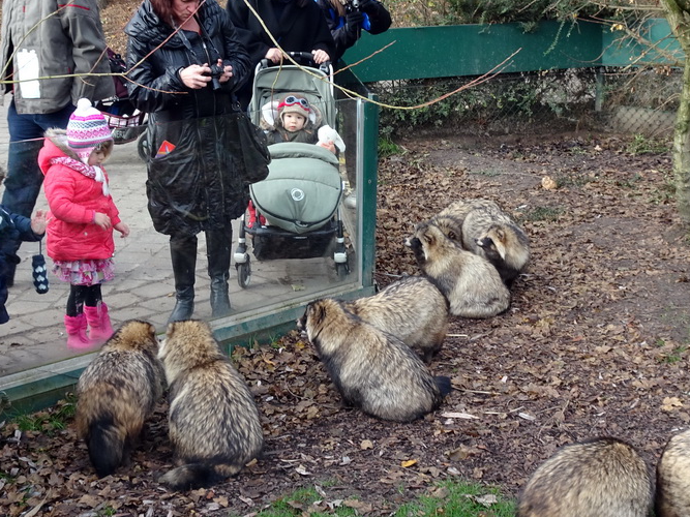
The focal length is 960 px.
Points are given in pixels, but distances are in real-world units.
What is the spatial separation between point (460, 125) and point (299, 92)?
6.41m

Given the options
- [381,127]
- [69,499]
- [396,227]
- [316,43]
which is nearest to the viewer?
[69,499]

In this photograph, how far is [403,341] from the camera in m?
6.27

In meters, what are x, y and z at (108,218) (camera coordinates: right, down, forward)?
(-1.39, -0.24, 5.66)

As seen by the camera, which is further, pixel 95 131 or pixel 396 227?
pixel 396 227

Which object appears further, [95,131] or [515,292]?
[515,292]

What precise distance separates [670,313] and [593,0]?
19.9 feet

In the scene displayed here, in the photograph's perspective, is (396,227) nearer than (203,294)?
No

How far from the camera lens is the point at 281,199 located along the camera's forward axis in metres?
6.61

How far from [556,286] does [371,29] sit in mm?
2631

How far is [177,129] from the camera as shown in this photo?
6.00 meters

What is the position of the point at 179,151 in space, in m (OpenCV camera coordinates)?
(-1.04, -0.67, 6.03)

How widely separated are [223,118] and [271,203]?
749 mm

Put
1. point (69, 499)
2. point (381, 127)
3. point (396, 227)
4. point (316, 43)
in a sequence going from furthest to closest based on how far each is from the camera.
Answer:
point (381, 127)
point (396, 227)
point (316, 43)
point (69, 499)

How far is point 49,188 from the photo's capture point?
5455mm

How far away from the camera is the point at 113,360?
527cm

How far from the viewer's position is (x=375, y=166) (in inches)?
281

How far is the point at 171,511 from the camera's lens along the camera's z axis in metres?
4.81

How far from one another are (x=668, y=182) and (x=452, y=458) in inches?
262

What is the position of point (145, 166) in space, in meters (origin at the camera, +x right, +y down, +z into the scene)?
(-1.24, -0.57, 5.98)

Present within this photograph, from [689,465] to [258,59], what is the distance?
14.3 ft

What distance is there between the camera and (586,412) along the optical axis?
19.5 feet

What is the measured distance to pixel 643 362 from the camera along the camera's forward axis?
654 centimetres
